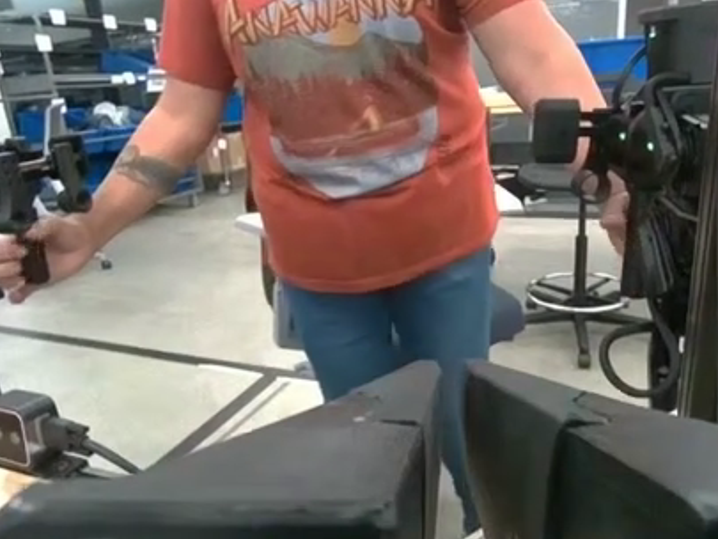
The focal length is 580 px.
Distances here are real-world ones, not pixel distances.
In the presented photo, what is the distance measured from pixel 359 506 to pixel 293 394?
2374 mm

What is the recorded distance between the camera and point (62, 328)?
128.58 inches

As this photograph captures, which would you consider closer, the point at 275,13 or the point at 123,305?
the point at 275,13

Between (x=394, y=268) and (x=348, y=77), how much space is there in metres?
0.29

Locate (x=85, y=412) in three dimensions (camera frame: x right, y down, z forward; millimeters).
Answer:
(-1103, 580, 2376)

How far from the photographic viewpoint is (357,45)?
0.75 m

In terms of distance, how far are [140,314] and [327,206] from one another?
9.132 ft

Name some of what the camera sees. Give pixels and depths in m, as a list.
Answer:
- person (339, 126): 0.804 m

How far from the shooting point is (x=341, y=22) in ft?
2.42

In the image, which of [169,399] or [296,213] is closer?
[296,213]

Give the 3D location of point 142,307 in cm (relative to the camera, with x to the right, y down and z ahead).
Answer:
(-127.5, 22.8, 348.5)

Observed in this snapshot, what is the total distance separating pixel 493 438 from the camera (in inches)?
3.15

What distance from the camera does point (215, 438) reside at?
6.862ft

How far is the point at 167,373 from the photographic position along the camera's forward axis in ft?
8.64

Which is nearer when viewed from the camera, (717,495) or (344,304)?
(717,495)

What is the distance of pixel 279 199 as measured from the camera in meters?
0.90

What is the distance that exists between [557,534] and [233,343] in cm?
288.1

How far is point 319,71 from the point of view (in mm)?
768
